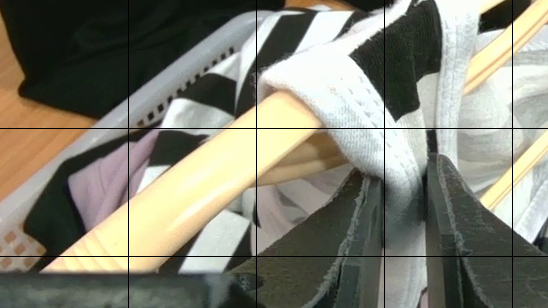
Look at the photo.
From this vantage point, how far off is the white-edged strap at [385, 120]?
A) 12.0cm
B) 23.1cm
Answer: A
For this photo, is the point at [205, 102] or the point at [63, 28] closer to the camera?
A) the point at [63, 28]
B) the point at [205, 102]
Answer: B
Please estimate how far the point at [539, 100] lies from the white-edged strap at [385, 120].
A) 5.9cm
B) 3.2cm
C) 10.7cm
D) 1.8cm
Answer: C
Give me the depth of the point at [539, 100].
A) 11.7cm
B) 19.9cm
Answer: B
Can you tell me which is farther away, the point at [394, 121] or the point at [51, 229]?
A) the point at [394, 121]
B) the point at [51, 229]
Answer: B
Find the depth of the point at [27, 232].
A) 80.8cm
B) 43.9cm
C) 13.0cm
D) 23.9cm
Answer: B
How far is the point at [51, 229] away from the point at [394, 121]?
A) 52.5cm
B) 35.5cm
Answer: B
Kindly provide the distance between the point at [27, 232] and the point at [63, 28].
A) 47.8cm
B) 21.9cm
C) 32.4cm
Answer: B
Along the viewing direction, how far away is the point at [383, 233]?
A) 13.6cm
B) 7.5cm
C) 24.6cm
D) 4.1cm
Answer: A
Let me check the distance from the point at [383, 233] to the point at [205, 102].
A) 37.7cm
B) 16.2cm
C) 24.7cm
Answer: C
